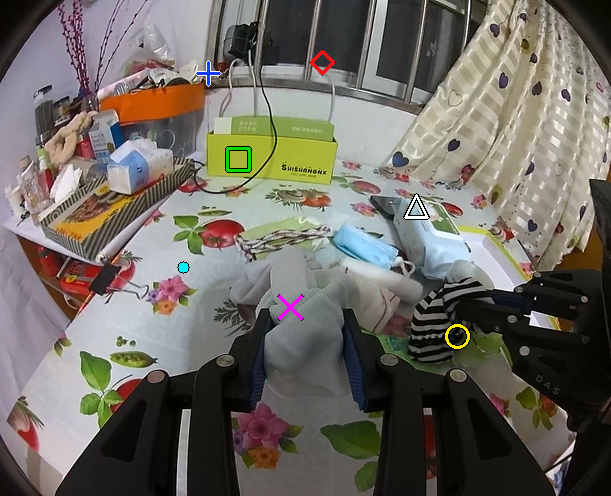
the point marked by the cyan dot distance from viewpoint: 26.0 centimeters
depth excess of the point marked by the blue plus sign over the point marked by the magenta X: 35.0 centimeters
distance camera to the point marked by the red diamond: 53.5 centimeters
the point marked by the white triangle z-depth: 32.3 centimeters
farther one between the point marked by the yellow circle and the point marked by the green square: The point marked by the green square
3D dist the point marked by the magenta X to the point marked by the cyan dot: 21.2 centimeters
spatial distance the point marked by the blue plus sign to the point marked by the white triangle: 61.2 centimeters
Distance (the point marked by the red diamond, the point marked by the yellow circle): 76.3 centimeters
